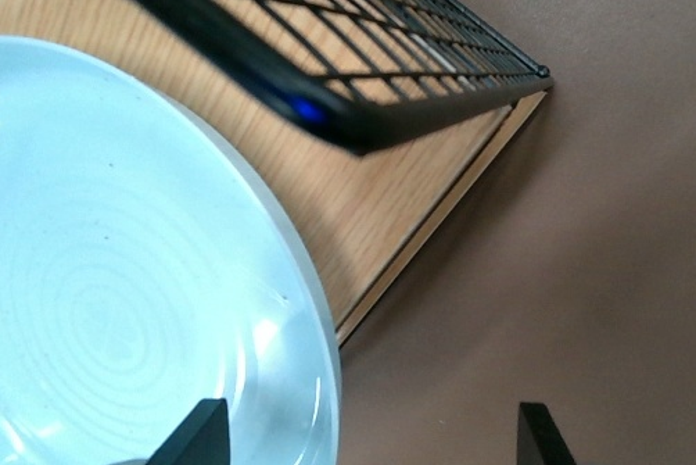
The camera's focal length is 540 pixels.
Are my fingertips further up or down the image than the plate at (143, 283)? down
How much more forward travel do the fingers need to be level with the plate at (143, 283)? around 0.010 metres
